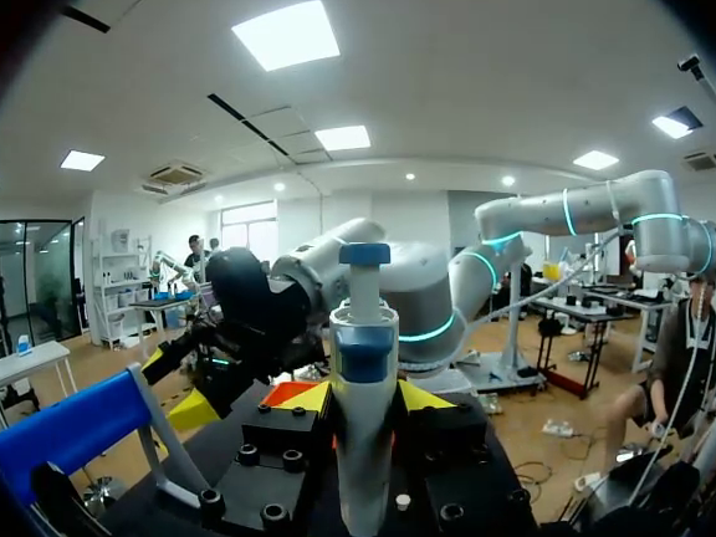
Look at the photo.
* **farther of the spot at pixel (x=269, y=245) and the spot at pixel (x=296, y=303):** The spot at pixel (x=269, y=245).
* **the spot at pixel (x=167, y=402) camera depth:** 5.3 feet.
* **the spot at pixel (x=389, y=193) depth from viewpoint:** 17.1 feet.
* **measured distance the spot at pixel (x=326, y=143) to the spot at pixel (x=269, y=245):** 10.3 feet.
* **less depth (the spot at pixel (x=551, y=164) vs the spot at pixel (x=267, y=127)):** The spot at pixel (x=267, y=127).
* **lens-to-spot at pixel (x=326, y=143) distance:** 10.0 feet.
